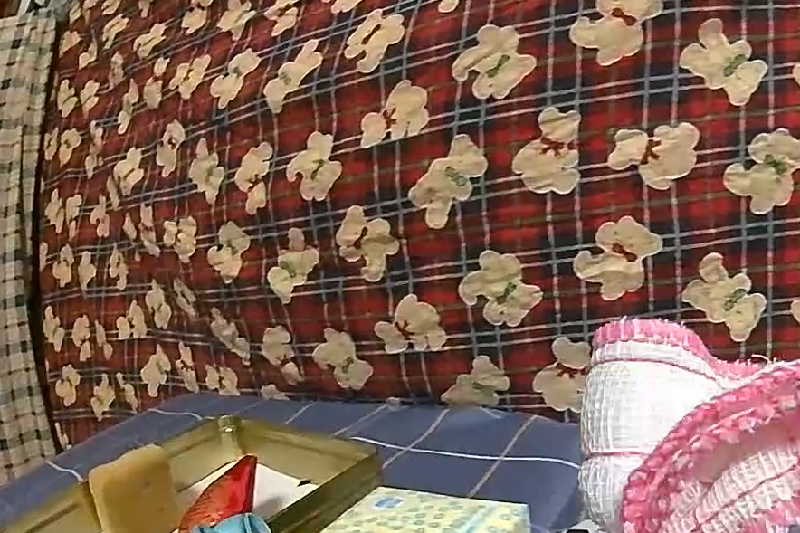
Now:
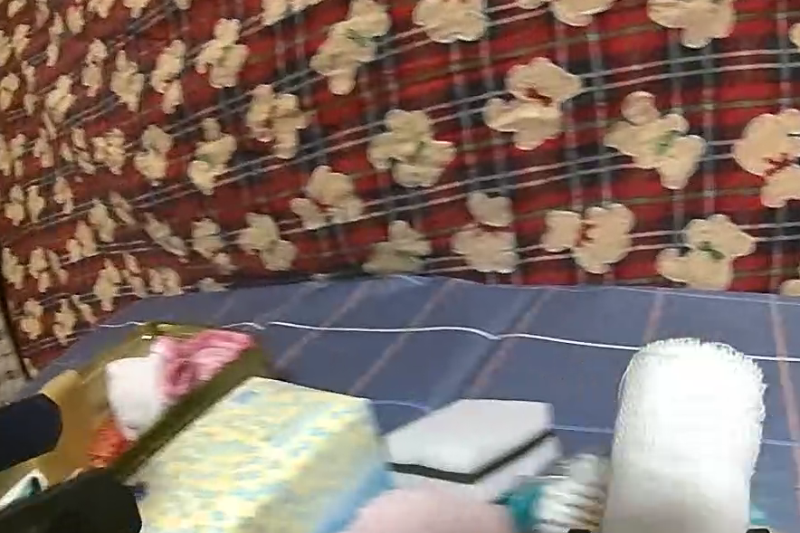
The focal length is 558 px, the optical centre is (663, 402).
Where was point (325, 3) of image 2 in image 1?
[424, 137]
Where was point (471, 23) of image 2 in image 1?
[564, 178]
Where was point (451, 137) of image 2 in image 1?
[539, 282]
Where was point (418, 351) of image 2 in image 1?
[516, 477]
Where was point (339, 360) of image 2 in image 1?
[436, 480]
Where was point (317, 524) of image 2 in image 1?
out of view
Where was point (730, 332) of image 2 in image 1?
hidden
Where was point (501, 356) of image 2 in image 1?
hidden
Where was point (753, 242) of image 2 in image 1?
out of view
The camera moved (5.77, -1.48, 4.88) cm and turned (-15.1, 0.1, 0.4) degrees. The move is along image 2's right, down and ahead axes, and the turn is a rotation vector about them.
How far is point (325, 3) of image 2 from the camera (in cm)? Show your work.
In image 1: (424, 137)
Lens distortion: too large to triangulate
Estimated depth: about 30.0 cm
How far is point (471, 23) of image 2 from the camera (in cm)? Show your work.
In image 1: (564, 178)
Lens distortion: too large to triangulate
Estimated depth: about 32.8 cm
